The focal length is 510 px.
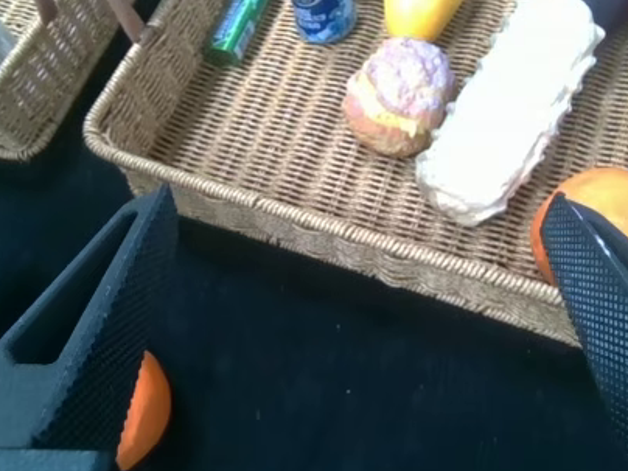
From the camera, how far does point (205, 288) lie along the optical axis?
34.4 centimetres

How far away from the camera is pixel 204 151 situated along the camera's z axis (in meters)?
0.38

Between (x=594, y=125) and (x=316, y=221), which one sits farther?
(x=594, y=125)

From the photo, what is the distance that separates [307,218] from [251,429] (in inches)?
5.24

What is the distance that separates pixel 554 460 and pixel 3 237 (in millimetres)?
398

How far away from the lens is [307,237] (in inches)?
12.09

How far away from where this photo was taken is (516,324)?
305 mm

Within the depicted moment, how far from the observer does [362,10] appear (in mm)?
415

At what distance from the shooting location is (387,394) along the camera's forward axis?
30.1 centimetres

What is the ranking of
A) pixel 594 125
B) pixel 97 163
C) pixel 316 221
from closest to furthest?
pixel 316 221 → pixel 594 125 → pixel 97 163

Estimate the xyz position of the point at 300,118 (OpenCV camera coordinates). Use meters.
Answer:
(-0.010, -0.088, 0.382)

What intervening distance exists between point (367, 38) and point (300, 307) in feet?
0.74

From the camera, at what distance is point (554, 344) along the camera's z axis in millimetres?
301

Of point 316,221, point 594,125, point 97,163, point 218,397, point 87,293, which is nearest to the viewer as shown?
point 87,293

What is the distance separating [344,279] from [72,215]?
210 mm

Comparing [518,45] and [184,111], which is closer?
[518,45]

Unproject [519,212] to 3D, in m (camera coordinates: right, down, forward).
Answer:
(0.137, -0.016, 0.333)

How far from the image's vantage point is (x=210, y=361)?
0.32 metres

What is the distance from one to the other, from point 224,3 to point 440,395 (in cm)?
33.9

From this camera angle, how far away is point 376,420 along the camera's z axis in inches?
11.61

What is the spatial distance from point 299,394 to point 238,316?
6.4cm

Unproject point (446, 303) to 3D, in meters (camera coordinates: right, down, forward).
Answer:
(0.084, 0.043, 0.319)

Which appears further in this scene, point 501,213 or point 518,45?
point 501,213
